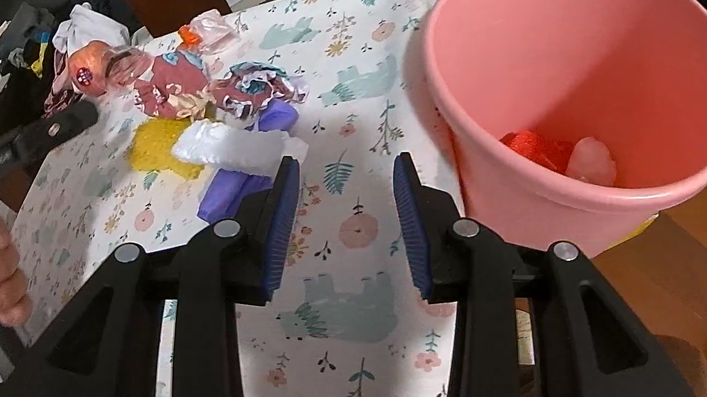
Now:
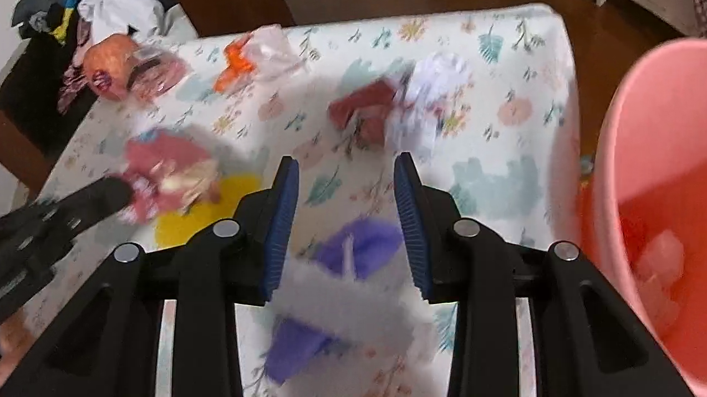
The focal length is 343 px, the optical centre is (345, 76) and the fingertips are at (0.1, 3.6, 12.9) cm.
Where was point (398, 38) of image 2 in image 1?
[302, 3]
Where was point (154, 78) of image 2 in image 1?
[126, 67]
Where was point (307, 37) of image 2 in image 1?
[239, 17]
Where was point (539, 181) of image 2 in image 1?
[397, 67]
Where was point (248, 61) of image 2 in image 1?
[195, 34]
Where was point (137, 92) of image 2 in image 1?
[113, 80]
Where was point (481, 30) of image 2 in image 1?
out of view
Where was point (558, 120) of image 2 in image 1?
[413, 28]
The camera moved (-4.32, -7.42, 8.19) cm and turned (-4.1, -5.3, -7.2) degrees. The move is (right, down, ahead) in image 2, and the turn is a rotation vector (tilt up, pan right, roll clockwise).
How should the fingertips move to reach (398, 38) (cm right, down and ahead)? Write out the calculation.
In image 1: (302, 3)
Lens distortion: small
With the camera's turn undone = (302, 3) rotated by (4.1, 5.3, 7.2) degrees = (345, -25)
Parallax in y = -25 - 38 = -63 px
Pixels from centre = -25 - 76 = -101 px
Depth = (focal length * move down - pixels from centre * move ahead) / parallax = (343 * (-7.42) - (-101) * 8.19) / (-63) = (-2545.06 - (-827.19)) / (-63) = -1717.87 / (-63) = 27.3 cm
Right of the camera = (x - centre x) * depth / focal length = (398 - 345) * 27.3 / 343 = 4.2 cm
Down from the camera = (y - centre y) * depth / focal length = (38 - 76) * 27.3 / 343 = -3.0 cm
From the fingertips = (right, down, depth) - fingertips = (4.2, -3.0, 27.3) - (0.1, 3.6, 12.9) = (4.1, -6.6, 14.4) cm
Is that point where the fingertips would close? no
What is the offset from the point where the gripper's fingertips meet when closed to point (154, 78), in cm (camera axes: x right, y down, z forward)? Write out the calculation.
In image 1: (126, 67)
Lens distortion: too large to triangulate
Estimated depth: about 31.0 cm
Right of the camera: about -19.4 cm
Down from the camera: about 0.2 cm
From the fingertips = (right, down, depth) - fingertips = (-19.4, 0.2, 31.0) - (0.1, 3.6, 12.9) = (-19.5, -3.4, 18.1) cm
Is that point where the fingertips would close? no
